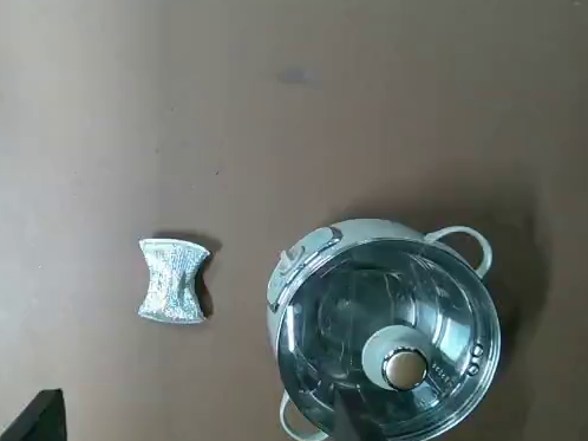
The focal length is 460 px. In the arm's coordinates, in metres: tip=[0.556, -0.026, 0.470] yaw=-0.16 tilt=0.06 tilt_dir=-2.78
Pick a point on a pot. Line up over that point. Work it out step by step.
Pot: at (387, 344)
Going straight down, the gripper lands at: (241, 224)
Error right in the image: about 0.147 m
Error up in the image: about -0.097 m
Image right, in the arm's axes = (cos(yaw), sin(yaw)) = (cos(-0.16), sin(-0.16)) = (0.987, -0.159)
Image up, in the arm's axes = (-sin(yaw), cos(yaw)) = (0.159, 0.987)
Move = error right * image right + error up * image up = 0.147 * (0.987, -0.159) + (-0.097) * (0.159, 0.987) = (0.130, -0.119) m
Target = tip + move = (0.556, -0.026) + (0.130, -0.119) = (0.686, -0.145) m
Length of the move = sqrt(0.130^2 + (-0.119)^2) = 0.176 m
Lined up already (within 0.02 m)? 0.176 >= 0.02, so no
